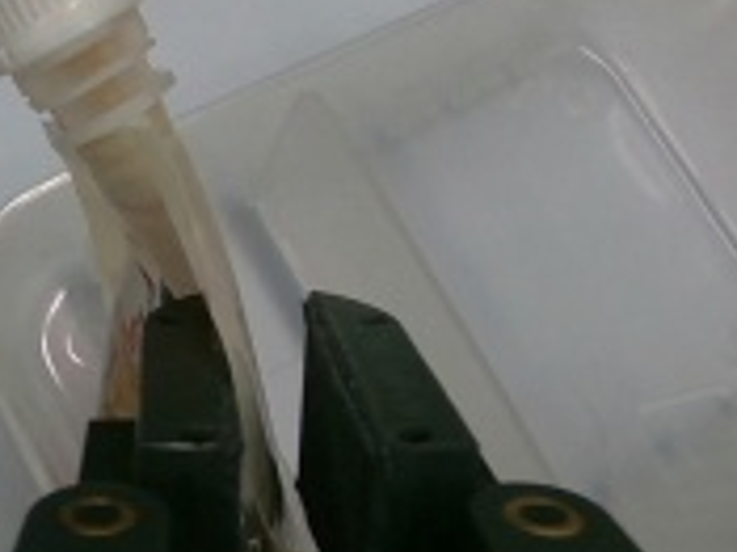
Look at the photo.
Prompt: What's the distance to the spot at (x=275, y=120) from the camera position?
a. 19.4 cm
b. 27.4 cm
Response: b.

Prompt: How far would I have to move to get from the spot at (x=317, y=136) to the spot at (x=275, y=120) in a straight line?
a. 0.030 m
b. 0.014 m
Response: b.

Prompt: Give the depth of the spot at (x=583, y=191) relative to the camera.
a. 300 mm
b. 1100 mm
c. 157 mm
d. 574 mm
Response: a.

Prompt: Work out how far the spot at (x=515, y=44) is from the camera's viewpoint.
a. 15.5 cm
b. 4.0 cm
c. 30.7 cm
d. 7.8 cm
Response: c.

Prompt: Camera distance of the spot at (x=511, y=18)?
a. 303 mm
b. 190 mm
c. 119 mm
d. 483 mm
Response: a.

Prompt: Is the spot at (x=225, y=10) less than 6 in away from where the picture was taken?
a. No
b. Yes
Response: a.

